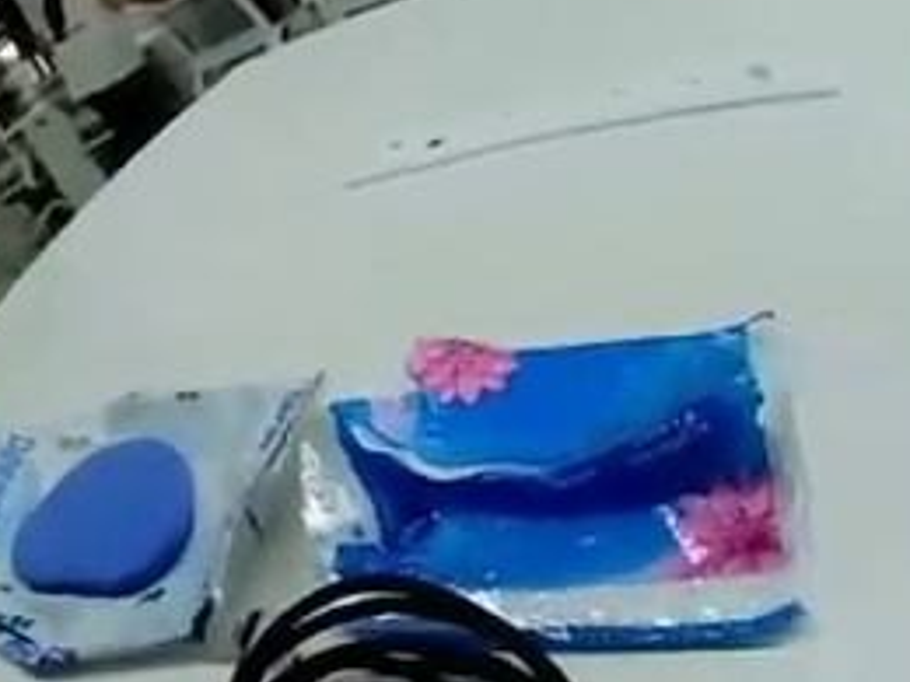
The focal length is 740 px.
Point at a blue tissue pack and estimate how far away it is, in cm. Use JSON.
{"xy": [600, 487], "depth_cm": 19.3}
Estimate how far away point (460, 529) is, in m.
0.207
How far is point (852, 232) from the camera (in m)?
0.251
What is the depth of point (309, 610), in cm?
18.4
